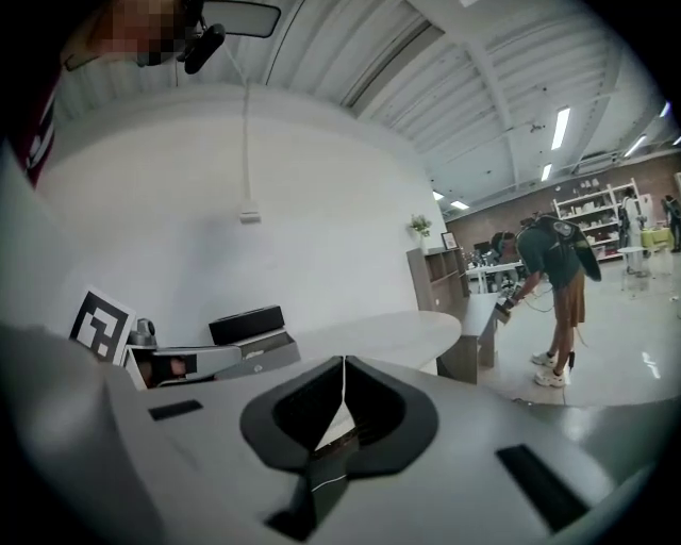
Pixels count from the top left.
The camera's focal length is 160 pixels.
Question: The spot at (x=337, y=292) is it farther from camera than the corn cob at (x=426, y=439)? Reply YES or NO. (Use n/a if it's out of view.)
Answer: n/a

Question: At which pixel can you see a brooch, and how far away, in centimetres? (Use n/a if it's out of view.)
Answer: n/a

